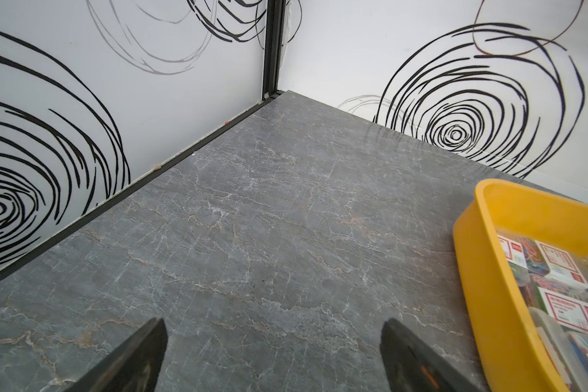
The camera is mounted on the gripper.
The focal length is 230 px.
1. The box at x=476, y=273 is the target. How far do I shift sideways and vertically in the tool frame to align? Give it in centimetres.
right 20.6 centimetres, then down 7.9 centimetres
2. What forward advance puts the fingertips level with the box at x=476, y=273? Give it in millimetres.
109 millimetres
